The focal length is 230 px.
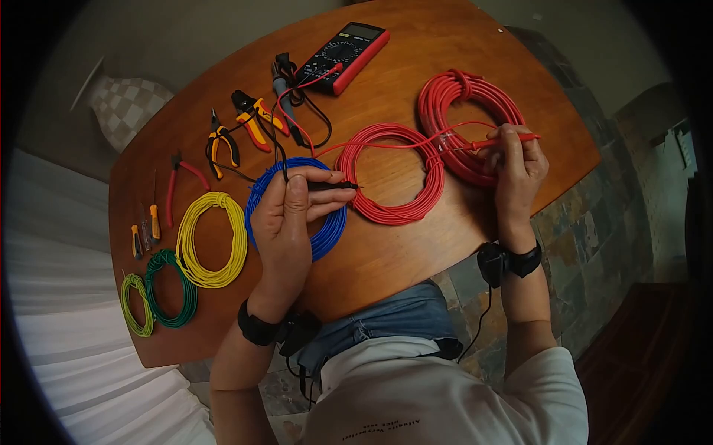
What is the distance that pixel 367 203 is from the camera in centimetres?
27.3

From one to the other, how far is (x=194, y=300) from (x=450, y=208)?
1.340 ft

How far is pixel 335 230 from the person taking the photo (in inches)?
10.91

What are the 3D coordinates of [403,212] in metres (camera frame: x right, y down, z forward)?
(0.057, -0.021, 0.267)

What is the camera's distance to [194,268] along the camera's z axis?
282 millimetres

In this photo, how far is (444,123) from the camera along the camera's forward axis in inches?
10.07

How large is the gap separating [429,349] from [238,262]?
350 millimetres

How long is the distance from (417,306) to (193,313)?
417mm

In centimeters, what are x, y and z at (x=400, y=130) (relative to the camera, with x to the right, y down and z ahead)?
(5.9, -13.0, 27.3)

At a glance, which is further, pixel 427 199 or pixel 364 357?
pixel 364 357

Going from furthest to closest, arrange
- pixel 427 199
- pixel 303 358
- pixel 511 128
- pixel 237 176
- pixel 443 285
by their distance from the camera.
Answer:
pixel 443 285, pixel 303 358, pixel 237 176, pixel 427 199, pixel 511 128

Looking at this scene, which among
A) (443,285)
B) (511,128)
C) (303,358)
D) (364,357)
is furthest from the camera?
(443,285)

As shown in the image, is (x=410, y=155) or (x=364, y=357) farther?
(x=364, y=357)

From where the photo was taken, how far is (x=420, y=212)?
0.268m

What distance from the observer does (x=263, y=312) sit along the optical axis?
0.686 ft

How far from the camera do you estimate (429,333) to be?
0.379 metres

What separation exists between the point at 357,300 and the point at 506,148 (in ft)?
0.807

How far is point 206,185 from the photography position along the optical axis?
30.7 cm

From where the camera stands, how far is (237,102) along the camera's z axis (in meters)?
0.319

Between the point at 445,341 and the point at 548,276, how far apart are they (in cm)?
104.5

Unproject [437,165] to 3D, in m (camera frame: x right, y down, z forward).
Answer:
(0.104, -0.082, 0.269)

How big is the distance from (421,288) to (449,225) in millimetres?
227

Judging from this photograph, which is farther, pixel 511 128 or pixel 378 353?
pixel 378 353
